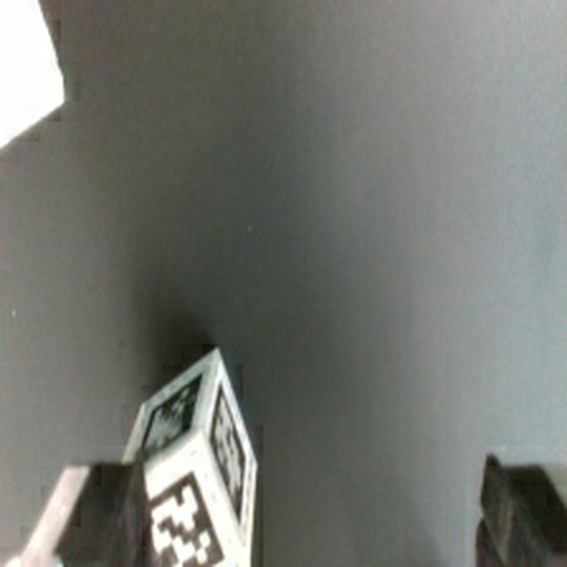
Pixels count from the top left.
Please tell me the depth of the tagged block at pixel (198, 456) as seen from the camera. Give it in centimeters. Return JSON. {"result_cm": 11.1}
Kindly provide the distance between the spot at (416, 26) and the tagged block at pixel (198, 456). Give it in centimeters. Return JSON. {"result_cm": 9.3}
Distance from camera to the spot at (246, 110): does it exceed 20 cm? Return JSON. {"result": false}
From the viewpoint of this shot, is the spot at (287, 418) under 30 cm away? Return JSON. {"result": true}
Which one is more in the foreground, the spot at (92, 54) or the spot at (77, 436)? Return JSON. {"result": "spot at (92, 54)"}
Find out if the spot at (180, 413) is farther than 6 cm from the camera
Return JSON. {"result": true}
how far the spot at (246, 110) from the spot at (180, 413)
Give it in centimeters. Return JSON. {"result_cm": 5.6}
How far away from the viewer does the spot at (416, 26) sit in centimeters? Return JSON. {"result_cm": 11.7}
